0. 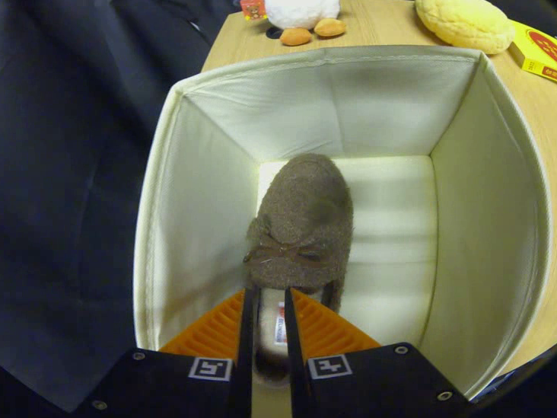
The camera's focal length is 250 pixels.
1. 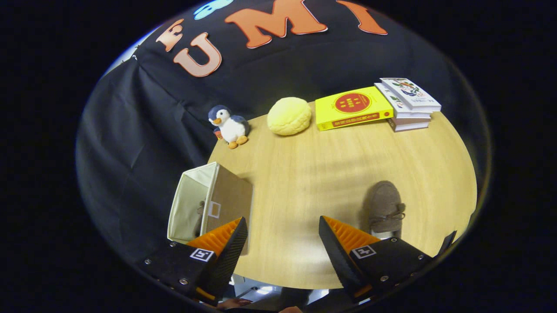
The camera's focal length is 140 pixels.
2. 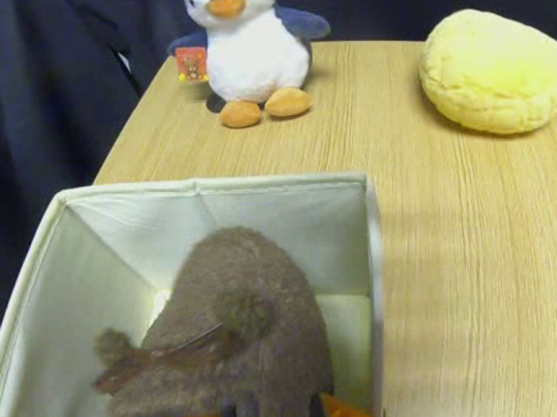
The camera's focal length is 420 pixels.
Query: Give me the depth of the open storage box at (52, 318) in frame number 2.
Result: Close to 22.3 cm.
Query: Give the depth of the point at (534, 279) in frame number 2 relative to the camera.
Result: Looks like 31.9 cm.
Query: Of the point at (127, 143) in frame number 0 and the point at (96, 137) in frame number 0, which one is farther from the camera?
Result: Farther: the point at (127, 143) in frame number 0
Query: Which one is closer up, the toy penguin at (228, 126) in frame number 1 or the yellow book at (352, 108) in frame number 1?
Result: Pretty sure it's the yellow book.
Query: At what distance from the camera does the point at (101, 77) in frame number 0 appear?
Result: Its depth is about 45.8 cm.
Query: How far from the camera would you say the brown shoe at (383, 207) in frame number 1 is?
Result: 21.6 cm, roughly.
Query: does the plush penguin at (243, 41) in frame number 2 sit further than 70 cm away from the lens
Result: No.
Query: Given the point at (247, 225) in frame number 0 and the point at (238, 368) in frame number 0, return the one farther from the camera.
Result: The point at (247, 225) in frame number 0 is further away.
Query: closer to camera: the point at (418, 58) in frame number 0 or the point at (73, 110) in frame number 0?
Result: The point at (418, 58) in frame number 0 is the nearer one.
